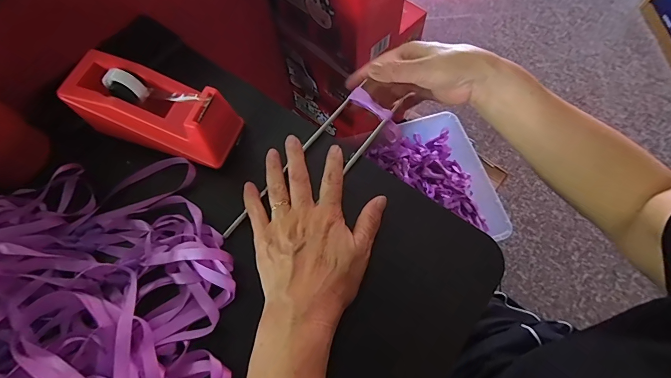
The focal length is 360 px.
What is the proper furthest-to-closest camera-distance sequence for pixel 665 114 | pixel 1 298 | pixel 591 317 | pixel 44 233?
pixel 665 114 → pixel 591 317 → pixel 44 233 → pixel 1 298

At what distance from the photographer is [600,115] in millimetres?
1306

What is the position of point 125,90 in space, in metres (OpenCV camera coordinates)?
(-0.190, -0.089, 0.329)

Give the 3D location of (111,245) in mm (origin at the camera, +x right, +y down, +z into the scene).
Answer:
(-209, 52, 338)

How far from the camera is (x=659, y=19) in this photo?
1.407 metres

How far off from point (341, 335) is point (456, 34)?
1390mm

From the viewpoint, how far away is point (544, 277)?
41.72 inches

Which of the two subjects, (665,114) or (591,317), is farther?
(665,114)

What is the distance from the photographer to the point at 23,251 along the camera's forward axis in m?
0.296

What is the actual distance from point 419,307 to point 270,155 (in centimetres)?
29.8

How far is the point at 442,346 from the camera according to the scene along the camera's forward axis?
46.7 cm

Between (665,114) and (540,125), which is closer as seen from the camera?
(540,125)

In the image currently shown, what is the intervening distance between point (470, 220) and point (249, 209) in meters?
0.566

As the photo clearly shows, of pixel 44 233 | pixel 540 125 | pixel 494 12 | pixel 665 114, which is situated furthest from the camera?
pixel 494 12

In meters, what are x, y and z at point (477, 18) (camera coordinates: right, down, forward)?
(0.579, -0.697, 1.482)

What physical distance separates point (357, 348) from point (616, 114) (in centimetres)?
137.2

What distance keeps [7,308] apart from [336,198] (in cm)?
27.6

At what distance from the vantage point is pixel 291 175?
1.106 feet

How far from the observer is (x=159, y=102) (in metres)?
0.334

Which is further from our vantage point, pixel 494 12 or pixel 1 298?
pixel 494 12

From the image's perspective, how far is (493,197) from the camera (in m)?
0.724

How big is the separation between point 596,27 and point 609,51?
0.471 feet

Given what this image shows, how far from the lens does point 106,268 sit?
1.012 ft
